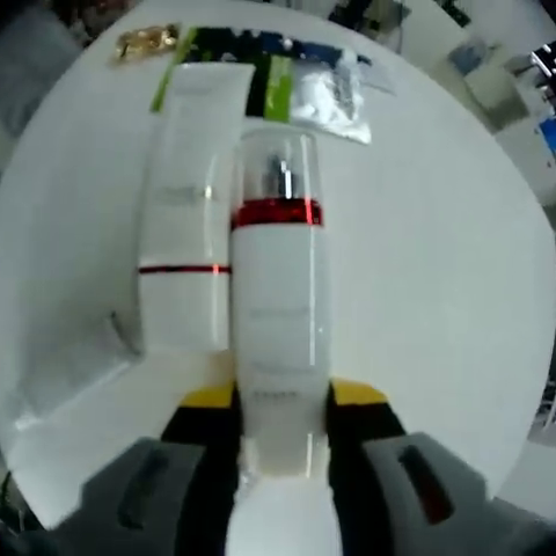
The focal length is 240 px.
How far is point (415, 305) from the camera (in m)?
0.157
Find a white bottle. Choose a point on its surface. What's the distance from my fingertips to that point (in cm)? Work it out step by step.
Where the fingertips would meet: at (302, 375), depth ≈ 12.8 cm
White bottle: at (277, 240), depth ≈ 9.3 cm
Ahead = object depth − fingertip depth = 9.3 − 12.8 = -3.5 cm
Right of the fingertips ≈ -1.3 cm
Down from the fingertips ≈ -6.9 cm
Total distance = √(ahead² + right² + down²) = √((-3.5)² + (-1.3)² + (-6.9)²) = 7.8 cm
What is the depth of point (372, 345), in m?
0.145
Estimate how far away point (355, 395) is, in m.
0.086
